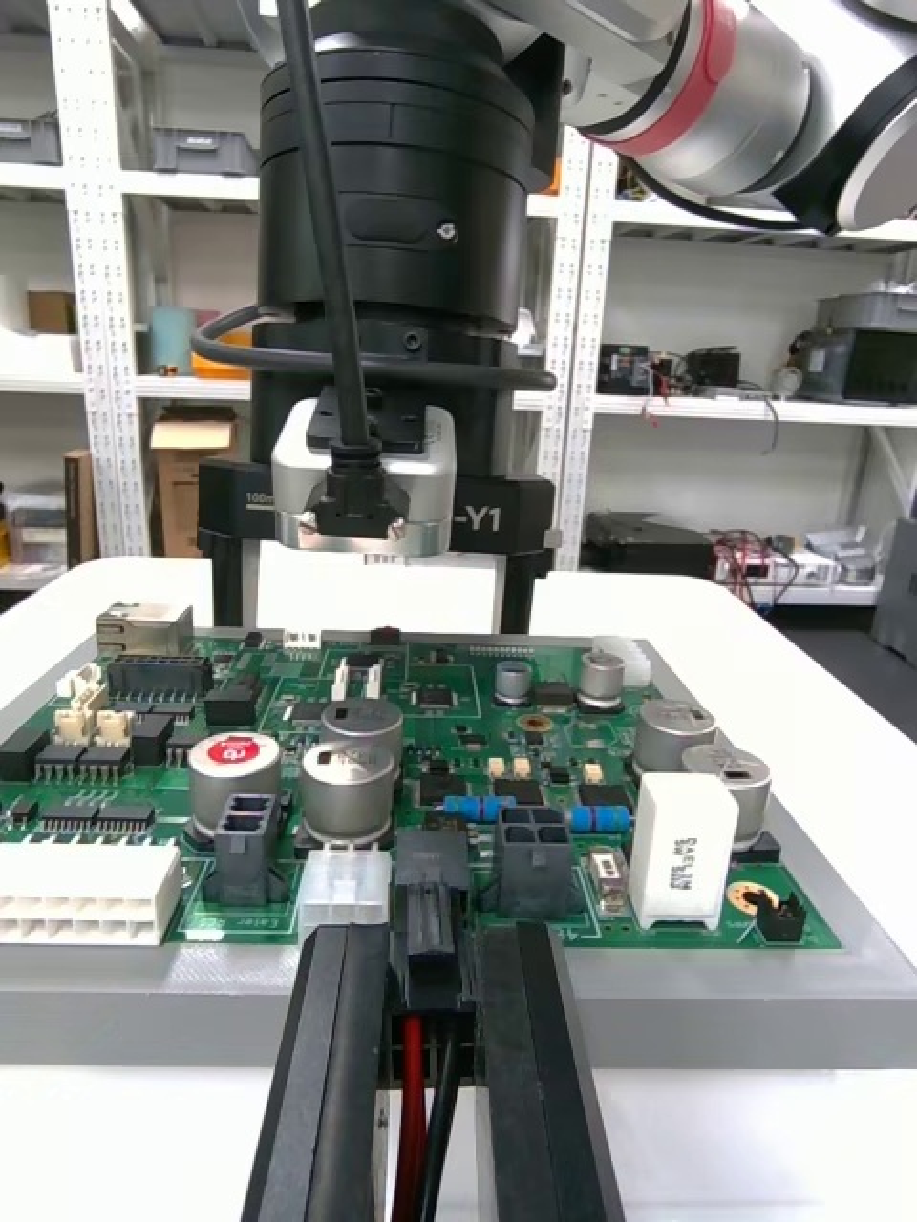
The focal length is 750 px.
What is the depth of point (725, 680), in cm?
61.3
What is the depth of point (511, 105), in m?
0.23
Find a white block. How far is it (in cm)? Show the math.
Pixel: (684, 842)
Edge pixels: (672, 924), (692, 773)
Size in the image = √((692 - 672)² + (924 - 773)²) = 152 px
Physical size ≈ 2.8 cm
Depth = focal length × physical size / size in the image = 750 × 2.8 / 152 = 13.8 cm
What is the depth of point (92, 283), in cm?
225.1
